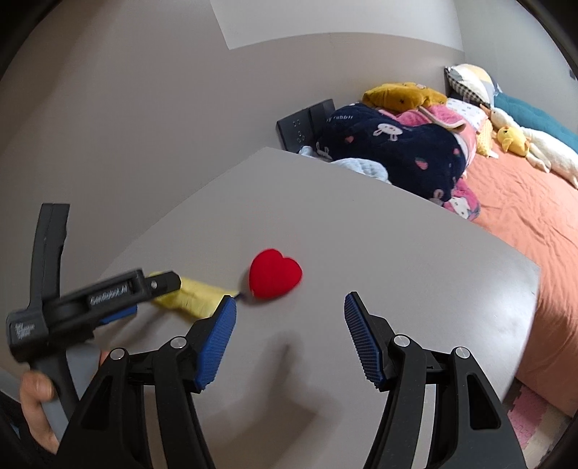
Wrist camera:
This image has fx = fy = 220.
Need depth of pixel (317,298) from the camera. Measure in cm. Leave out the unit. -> 18.3
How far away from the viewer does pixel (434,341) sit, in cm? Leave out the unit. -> 12.9
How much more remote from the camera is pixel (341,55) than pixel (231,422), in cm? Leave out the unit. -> 27.4
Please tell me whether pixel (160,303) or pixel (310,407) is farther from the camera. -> pixel (160,303)
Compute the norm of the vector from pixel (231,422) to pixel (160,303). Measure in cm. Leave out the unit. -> 16.0
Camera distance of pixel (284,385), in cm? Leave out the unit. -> 14.1
